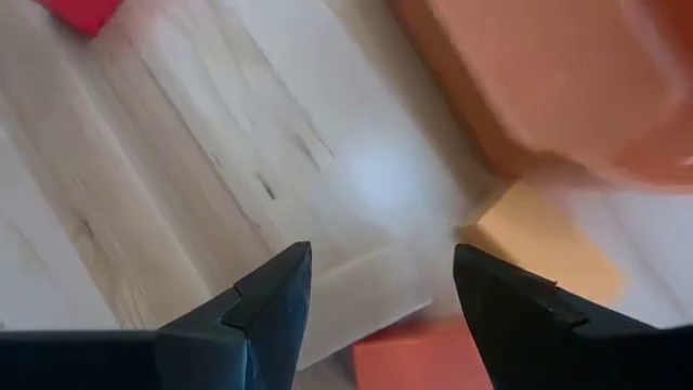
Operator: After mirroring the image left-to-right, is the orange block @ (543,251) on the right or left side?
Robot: left
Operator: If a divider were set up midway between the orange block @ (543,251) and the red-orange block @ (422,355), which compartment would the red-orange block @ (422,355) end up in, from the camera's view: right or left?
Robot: left
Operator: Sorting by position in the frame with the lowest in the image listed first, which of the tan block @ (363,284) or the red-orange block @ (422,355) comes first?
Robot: the red-orange block
